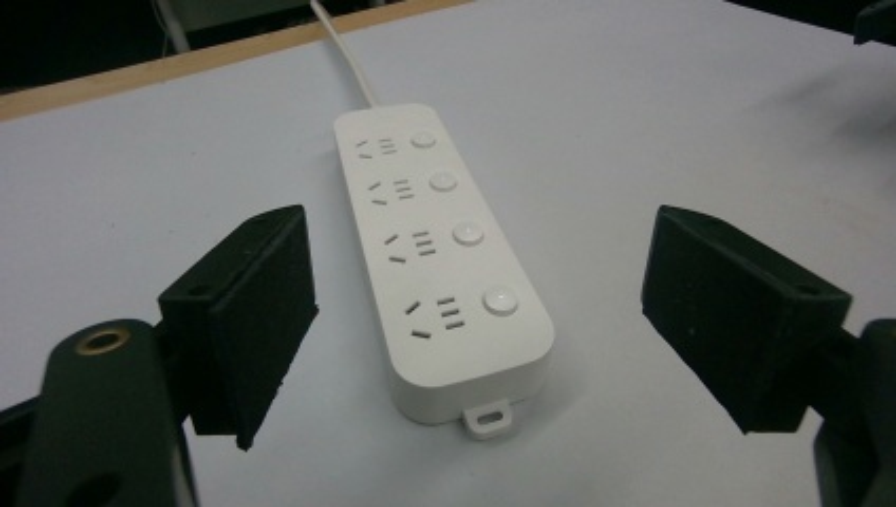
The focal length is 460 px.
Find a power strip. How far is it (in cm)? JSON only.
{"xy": [465, 322], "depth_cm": 18.8}
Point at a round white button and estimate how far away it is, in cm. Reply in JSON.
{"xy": [499, 298], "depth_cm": 19.4}
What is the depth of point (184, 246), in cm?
25.9
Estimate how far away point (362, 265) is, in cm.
24.0
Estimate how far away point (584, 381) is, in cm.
20.6
